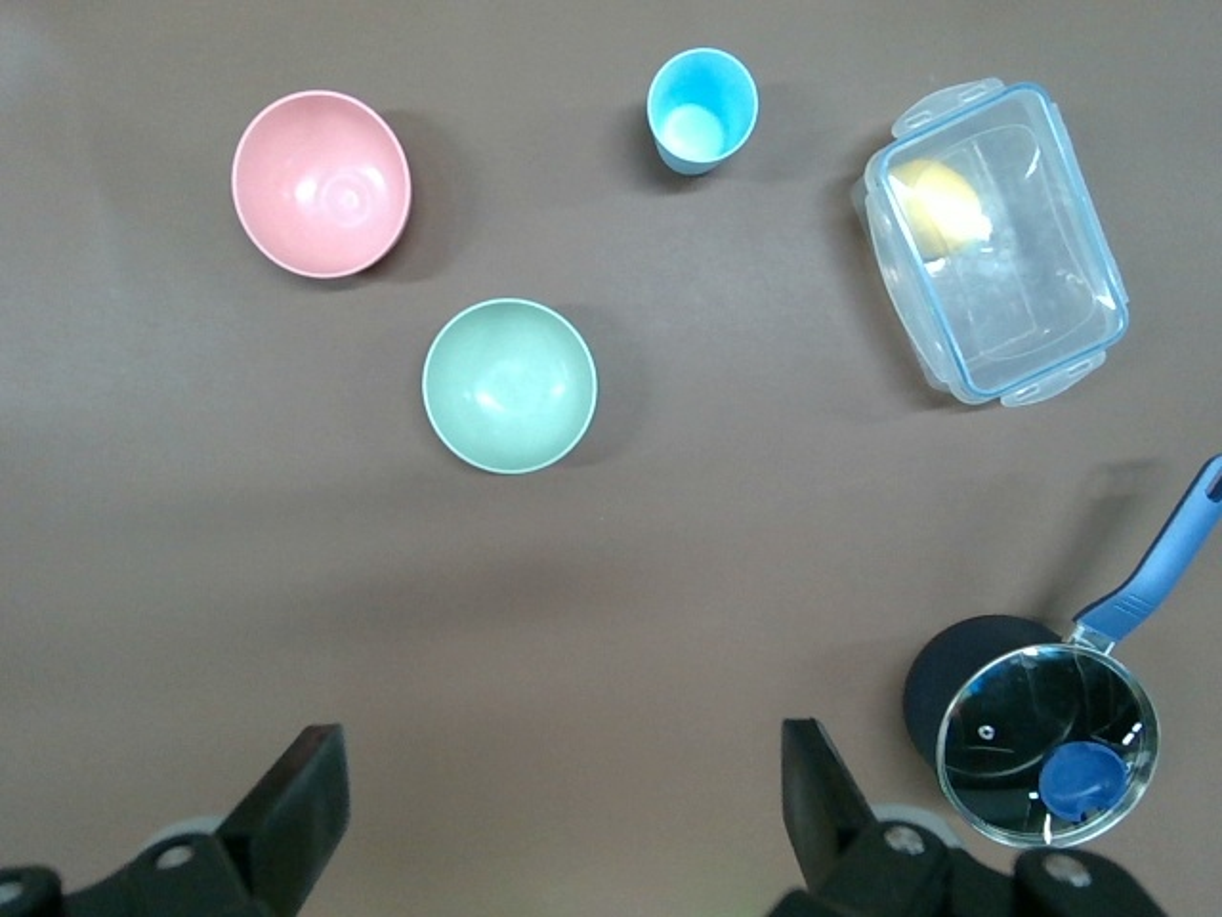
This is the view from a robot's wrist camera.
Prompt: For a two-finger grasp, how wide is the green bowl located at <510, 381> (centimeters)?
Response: 13.9 cm

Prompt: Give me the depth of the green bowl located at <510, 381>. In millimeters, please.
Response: 618 mm

